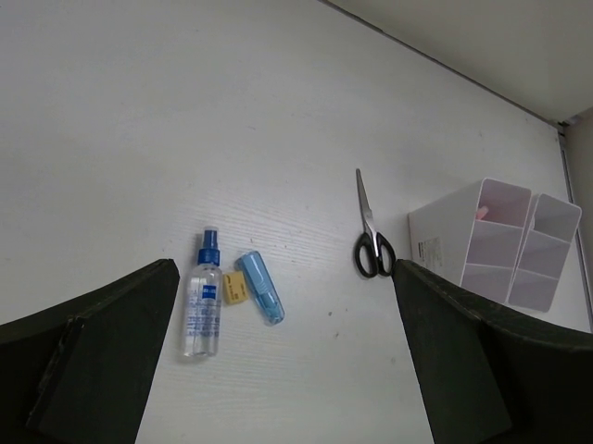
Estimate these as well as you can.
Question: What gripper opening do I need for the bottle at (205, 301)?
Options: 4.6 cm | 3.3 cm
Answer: 3.3 cm

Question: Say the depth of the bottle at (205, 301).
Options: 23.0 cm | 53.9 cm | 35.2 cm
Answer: 35.2 cm

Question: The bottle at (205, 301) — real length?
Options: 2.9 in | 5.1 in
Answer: 5.1 in

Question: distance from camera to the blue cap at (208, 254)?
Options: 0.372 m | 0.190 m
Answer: 0.372 m

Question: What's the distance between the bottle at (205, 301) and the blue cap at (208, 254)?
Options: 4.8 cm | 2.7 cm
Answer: 4.8 cm

